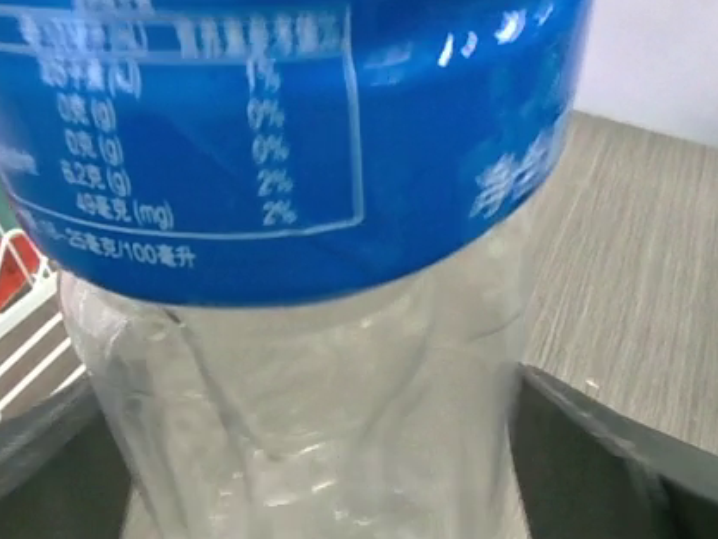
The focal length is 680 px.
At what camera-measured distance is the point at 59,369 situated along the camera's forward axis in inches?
16.64

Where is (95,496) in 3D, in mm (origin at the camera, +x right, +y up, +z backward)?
(-46, -40, -116)

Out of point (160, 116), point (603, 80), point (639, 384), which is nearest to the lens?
point (160, 116)

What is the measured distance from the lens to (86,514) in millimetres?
111

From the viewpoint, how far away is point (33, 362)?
0.423 metres

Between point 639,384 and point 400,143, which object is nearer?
point 400,143

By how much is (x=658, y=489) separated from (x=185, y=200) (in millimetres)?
67

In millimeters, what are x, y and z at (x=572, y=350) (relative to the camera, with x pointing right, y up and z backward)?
(147, -56, -467)

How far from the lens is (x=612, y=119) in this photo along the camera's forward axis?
746mm

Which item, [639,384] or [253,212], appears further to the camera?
[639,384]

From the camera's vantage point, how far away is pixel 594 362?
46.0 cm

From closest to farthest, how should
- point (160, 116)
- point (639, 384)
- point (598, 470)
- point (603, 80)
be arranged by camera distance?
point (160, 116), point (598, 470), point (639, 384), point (603, 80)

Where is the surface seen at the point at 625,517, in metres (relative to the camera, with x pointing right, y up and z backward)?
(0.036, -0.034, -0.091)

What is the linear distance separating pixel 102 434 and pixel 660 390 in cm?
40.9

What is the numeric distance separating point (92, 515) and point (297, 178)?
0.288 ft

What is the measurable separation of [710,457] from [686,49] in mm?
689

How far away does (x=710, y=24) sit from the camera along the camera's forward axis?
65.7 cm

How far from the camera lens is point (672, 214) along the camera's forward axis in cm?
58.8

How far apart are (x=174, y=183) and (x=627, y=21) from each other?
72.9cm

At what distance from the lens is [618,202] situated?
1.956 feet

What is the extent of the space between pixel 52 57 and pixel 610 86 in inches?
29.88

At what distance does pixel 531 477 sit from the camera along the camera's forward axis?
0.437 feet
